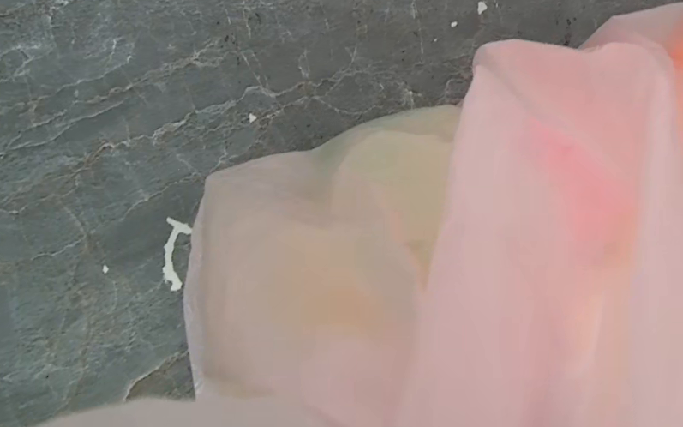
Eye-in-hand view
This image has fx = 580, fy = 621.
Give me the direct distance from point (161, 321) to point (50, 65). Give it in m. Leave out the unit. 0.104
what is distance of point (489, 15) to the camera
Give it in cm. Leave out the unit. 26.0
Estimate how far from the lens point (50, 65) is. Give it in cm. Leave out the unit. 26.4
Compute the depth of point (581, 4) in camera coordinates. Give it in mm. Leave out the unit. 259
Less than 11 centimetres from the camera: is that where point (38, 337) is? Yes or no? no
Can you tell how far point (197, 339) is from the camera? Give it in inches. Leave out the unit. 9.2
